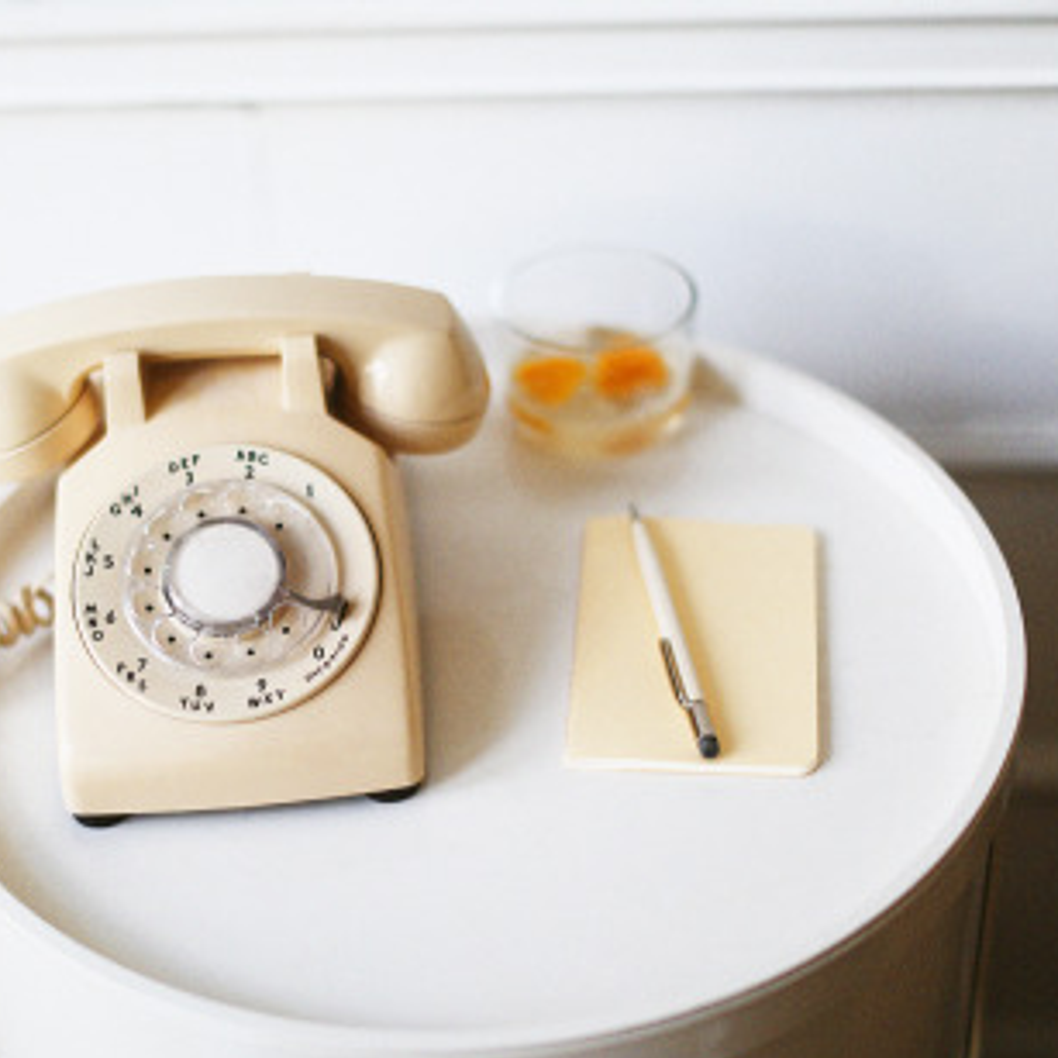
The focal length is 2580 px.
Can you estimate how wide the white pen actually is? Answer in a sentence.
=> I'd say 10 mm.
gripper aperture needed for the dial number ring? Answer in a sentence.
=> I'd say 116 mm.
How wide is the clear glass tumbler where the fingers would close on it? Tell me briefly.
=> Around 90 mm across.
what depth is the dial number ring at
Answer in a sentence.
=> Its depth is about 963 mm.
